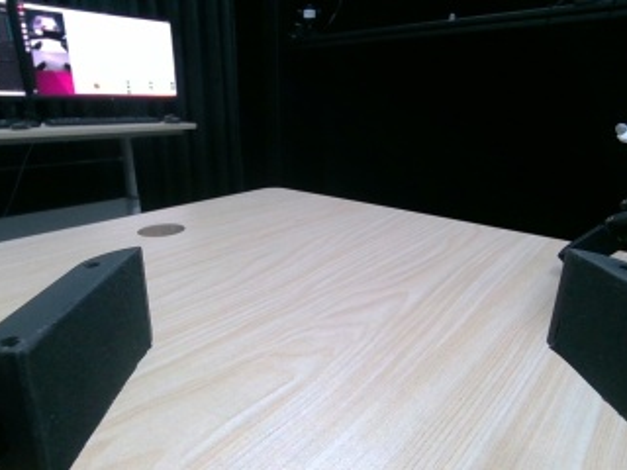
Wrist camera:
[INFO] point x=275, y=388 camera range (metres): 0.213
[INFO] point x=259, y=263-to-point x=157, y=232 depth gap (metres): 0.086
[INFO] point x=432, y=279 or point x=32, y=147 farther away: point x=32, y=147
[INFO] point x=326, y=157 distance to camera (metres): 1.758
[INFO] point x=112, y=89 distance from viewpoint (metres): 1.874
